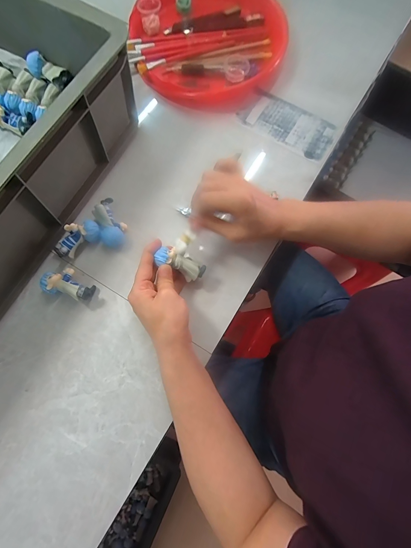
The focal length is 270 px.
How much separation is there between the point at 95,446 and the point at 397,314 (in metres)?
0.330

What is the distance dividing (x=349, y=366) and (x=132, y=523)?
0.860 metres

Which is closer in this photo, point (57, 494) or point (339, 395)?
point (339, 395)

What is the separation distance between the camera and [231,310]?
350 millimetres

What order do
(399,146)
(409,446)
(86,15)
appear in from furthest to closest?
(399,146), (86,15), (409,446)

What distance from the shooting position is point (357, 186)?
744mm

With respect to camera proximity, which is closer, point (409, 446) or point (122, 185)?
point (409, 446)

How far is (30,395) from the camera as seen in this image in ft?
0.959

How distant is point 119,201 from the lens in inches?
15.29

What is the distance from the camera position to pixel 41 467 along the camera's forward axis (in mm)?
271

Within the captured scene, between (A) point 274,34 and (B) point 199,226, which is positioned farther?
(A) point 274,34

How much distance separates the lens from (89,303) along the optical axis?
0.333 m

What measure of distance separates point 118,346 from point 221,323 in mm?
132

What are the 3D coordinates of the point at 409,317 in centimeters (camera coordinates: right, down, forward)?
(16.6, 3.7, 23.2)

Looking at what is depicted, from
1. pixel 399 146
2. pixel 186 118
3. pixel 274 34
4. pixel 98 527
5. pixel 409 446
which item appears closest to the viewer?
pixel 409 446

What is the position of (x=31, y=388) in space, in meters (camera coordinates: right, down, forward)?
(-0.206, 0.136, 0.295)

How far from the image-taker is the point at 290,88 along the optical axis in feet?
1.531

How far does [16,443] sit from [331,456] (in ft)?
1.050

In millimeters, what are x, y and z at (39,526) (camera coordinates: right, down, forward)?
(-175, 264, 254)

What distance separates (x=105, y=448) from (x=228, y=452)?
0.457 ft

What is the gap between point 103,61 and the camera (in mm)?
294

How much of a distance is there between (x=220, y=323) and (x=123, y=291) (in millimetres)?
132

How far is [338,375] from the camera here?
0.243m
